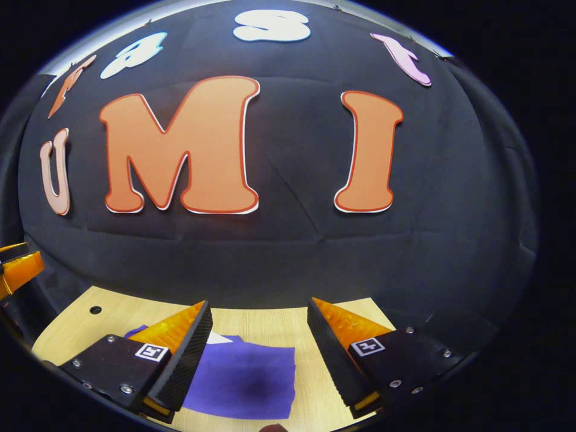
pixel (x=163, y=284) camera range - 42.6 cm
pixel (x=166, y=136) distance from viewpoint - 26.7 cm
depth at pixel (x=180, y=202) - 32.9 cm
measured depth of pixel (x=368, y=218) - 42.3 cm
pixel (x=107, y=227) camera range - 31.9 cm
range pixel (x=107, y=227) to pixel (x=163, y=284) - 24.0 cm
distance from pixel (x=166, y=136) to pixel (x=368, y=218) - 46.0 cm
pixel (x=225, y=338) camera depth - 38.2 cm
